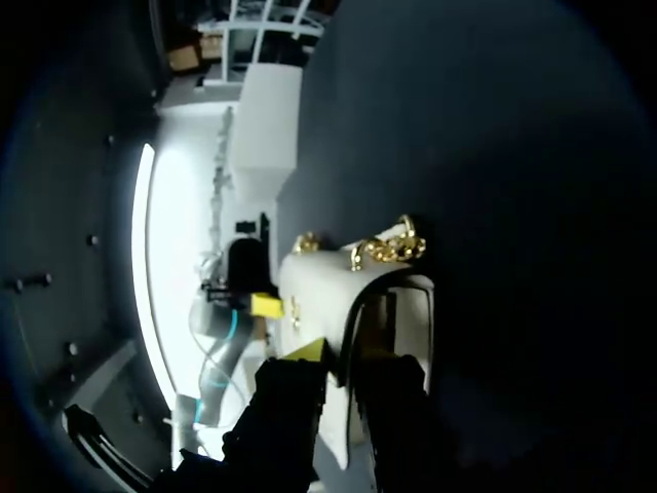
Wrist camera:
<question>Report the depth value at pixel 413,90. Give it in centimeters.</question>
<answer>~11.2 centimeters</answer>
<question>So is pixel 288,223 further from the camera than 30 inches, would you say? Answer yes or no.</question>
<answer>No</answer>
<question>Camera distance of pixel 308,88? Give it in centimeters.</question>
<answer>~36.0 centimeters</answer>
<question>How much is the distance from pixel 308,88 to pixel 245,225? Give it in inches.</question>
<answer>~71.5 inches</answer>
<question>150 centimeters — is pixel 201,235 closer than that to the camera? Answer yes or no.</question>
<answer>No</answer>
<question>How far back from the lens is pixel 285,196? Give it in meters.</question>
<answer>~0.540 meters</answer>
